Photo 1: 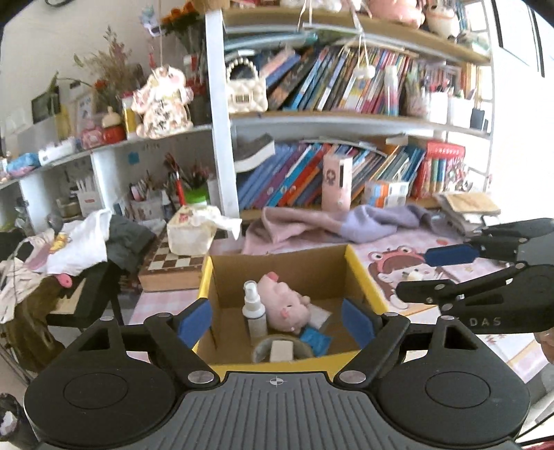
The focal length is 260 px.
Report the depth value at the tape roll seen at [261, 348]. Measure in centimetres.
roughly 33.7cm
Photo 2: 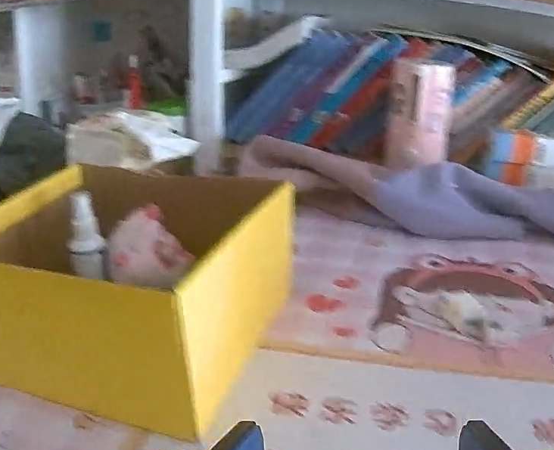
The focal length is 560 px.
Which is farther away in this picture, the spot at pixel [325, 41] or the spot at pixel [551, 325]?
the spot at pixel [325, 41]
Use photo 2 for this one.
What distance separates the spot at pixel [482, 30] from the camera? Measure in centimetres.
roughly 86.9cm
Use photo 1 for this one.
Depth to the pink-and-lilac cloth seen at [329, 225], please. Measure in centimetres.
roughly 62.9cm
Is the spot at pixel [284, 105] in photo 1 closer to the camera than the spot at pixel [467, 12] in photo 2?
yes
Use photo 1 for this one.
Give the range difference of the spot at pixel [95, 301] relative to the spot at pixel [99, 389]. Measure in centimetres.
roughly 41.0cm
